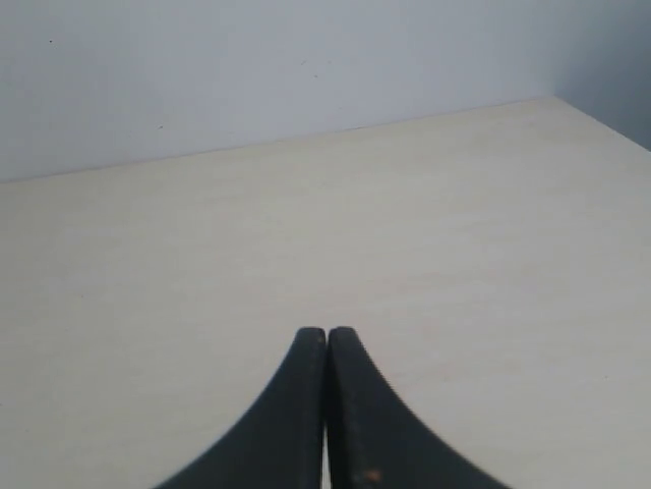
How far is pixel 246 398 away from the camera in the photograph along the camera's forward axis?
1.102 ft

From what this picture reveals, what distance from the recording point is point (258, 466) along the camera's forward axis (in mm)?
66

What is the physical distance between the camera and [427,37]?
2.047ft

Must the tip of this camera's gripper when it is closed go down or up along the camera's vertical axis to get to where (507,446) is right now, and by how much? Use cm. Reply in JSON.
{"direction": "down", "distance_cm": 9.6}

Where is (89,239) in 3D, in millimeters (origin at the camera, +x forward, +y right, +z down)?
(514, -239, 15)

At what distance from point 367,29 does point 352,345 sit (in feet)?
1.861

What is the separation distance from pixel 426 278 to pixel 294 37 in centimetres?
34.6

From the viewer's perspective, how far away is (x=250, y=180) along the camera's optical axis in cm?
59.0

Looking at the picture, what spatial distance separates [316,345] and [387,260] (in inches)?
13.49

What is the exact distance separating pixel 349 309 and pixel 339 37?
1.187 ft

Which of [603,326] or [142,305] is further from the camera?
[142,305]

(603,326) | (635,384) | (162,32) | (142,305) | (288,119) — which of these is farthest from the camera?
(288,119)

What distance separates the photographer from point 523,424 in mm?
303

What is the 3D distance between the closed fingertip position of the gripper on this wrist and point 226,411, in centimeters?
23.6

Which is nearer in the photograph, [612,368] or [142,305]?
[612,368]

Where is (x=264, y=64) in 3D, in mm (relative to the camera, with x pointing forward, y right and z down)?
(614, -72, -195)

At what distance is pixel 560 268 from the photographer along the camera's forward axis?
16.28 inches

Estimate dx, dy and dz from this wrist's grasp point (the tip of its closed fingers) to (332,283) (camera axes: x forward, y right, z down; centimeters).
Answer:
(30.4, 0.7, 1.8)

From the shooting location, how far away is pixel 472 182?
0.540m

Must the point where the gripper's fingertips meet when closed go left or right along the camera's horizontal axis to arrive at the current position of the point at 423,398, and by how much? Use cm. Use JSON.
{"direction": "right", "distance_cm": 6.4}

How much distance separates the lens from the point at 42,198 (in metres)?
0.598

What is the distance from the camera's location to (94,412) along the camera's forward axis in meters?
0.338

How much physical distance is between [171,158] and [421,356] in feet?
1.465

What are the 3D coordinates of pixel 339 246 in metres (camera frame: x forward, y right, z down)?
(0.466, 0.014, 0.020)

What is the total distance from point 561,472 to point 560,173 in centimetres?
34.6

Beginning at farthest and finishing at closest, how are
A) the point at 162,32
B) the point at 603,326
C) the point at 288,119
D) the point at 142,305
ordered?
the point at 288,119
the point at 162,32
the point at 142,305
the point at 603,326

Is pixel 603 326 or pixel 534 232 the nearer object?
pixel 603 326
